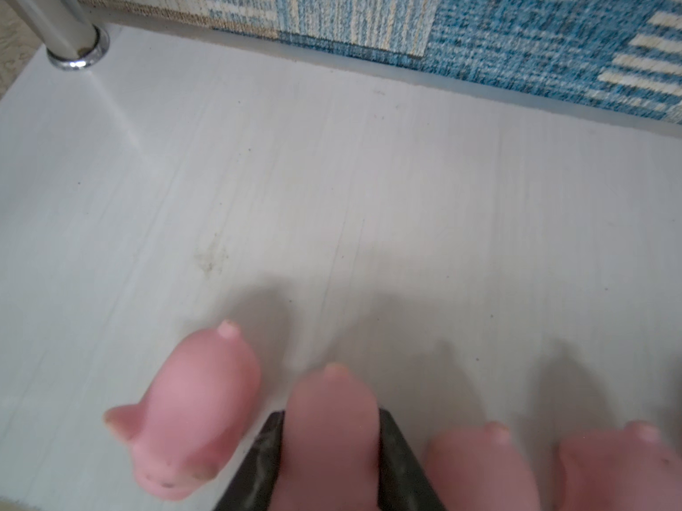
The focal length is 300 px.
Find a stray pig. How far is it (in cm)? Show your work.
Location: (194, 410)
Edge pixels: (157, 373), (233, 453)
Apparent size = √((233 − 157)² + (453 − 373)²) = 110 px
Real size ≈ 3.2 cm
Depth = focal length × real size ÷ apparent size = 300 × 3.2 ÷ 110 = 8.7 cm
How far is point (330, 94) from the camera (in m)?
0.150
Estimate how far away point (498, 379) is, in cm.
10.9
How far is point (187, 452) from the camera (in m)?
0.083
